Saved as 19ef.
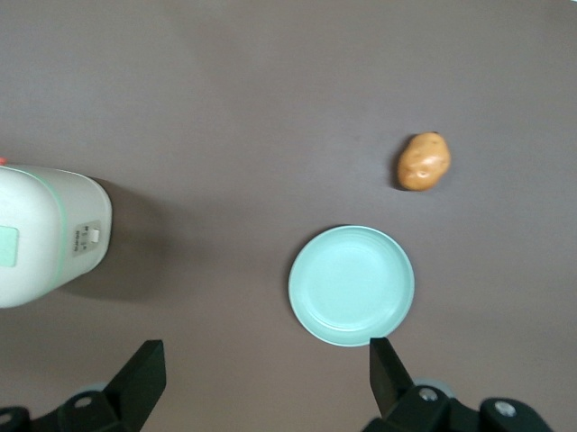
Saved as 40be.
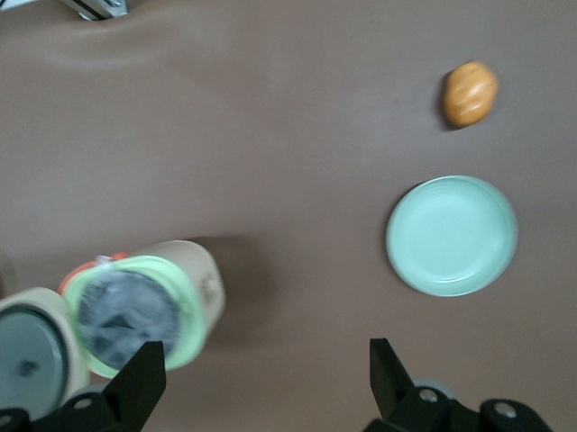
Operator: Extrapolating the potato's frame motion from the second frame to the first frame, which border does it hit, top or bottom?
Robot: bottom
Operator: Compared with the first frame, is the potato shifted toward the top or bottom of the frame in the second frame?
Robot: top
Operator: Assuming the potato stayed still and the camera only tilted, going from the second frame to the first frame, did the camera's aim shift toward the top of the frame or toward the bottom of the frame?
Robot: toward the top of the frame
